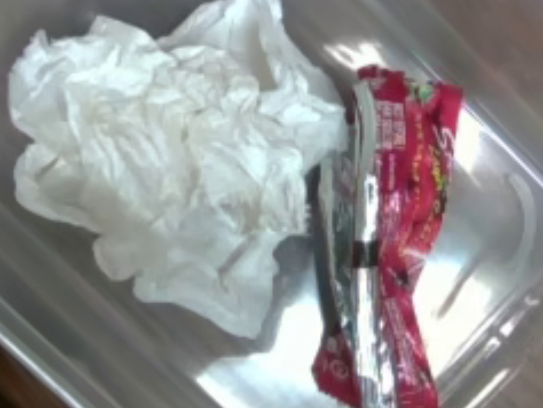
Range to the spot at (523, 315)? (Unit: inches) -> Depth: 12.6 in.
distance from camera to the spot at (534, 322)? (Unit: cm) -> 31.9 cm, roughly.
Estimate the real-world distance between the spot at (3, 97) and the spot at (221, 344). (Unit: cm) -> Looks like 13.6 cm.
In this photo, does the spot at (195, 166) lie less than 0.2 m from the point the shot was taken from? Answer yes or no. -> No.
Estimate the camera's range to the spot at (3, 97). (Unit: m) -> The depth is 0.302 m.
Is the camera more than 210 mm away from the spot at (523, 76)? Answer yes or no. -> Yes.
